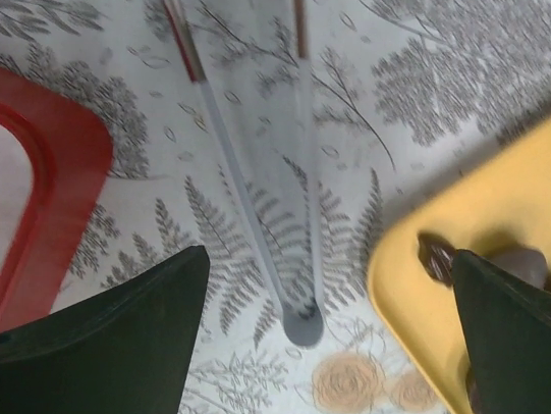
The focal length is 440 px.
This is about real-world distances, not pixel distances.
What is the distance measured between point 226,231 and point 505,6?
0.557 ft

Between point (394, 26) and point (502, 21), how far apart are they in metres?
0.052

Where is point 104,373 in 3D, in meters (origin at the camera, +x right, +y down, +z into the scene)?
(-0.032, 0.032, 0.088)

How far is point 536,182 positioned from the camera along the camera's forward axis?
8.07 inches

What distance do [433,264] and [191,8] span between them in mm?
161

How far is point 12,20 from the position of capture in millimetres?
200

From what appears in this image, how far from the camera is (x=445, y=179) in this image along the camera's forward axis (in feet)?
0.687

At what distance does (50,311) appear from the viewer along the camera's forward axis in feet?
0.766

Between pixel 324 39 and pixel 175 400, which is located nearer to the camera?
pixel 175 400

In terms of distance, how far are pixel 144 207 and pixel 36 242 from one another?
0.055 m

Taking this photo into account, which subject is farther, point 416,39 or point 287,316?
point 287,316

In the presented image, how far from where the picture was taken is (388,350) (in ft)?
0.767

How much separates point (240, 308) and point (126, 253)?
62 mm

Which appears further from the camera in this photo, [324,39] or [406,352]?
[406,352]

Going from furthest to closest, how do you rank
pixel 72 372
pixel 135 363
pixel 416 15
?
1. pixel 416 15
2. pixel 135 363
3. pixel 72 372

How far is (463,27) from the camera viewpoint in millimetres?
191

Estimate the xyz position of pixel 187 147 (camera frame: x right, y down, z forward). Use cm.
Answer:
(-4.0, -2.8, 21.0)

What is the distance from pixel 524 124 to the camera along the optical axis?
201mm

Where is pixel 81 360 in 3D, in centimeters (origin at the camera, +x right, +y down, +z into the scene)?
(-3.3, 2.6, 8.1)

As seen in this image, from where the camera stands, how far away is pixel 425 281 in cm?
21.9

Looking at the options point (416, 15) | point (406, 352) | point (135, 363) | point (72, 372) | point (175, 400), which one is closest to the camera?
point (72, 372)

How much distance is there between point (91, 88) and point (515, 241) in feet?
0.712

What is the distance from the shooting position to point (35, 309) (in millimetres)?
211
